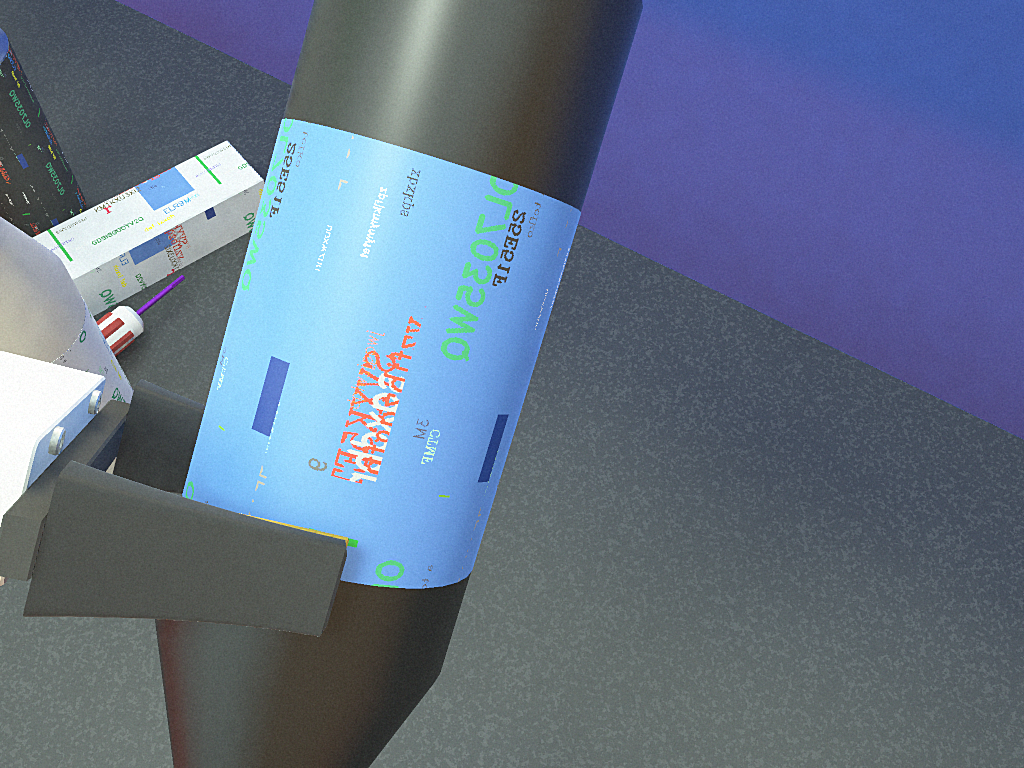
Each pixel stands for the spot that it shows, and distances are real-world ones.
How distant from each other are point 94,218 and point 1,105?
0.263 feet

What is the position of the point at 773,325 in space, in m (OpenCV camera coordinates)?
(0.159, -0.036, 0.621)

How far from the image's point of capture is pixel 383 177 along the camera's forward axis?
171 millimetres

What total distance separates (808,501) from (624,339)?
0.14 m

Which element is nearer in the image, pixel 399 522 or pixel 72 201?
pixel 399 522

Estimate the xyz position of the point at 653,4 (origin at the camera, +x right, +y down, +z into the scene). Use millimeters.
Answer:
(92, -248, 666)

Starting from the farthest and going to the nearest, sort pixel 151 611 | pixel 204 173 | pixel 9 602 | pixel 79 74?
pixel 79 74 → pixel 204 173 → pixel 9 602 → pixel 151 611

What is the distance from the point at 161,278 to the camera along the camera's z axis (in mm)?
632

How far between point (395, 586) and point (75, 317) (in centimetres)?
33.7

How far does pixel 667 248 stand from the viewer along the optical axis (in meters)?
0.83

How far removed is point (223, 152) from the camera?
0.64 meters

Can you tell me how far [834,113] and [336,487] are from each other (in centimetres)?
56.1

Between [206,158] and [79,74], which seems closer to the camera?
[206,158]

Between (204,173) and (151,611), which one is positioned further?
(204,173)

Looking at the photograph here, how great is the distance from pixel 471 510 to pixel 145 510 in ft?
0.20

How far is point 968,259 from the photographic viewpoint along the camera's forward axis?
2.208 ft

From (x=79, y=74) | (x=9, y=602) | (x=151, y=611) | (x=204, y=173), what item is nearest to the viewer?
(x=151, y=611)

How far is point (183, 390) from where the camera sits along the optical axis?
0.59 meters

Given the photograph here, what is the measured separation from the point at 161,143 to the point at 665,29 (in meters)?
0.35

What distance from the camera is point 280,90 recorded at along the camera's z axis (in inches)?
28.67

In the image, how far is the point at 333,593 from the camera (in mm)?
175

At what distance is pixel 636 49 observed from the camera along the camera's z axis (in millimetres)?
701

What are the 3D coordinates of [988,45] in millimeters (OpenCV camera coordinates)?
(262, -186, 561)
